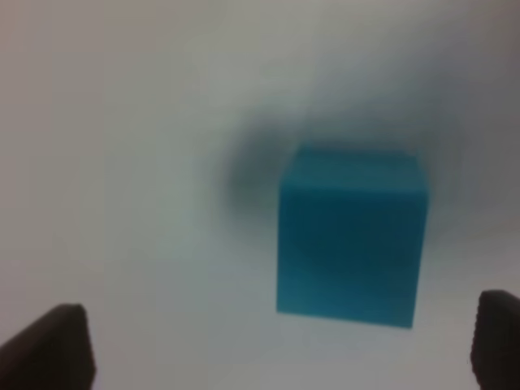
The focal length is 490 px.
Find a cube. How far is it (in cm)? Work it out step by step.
Position in the image: (350, 236)
Endpoints: (278, 225), (423, 243)
Span in pixels = √((423 - 278)² + (243 - 225)²) = 146 px
Physical span ≈ 3.9 cm
Distance from the camera = focal length · physical span / span in pixels = 490 · 3.9 / 146 = 13.1 cm
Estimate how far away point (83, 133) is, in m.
0.185
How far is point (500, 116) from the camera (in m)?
0.150
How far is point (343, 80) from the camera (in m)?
0.161
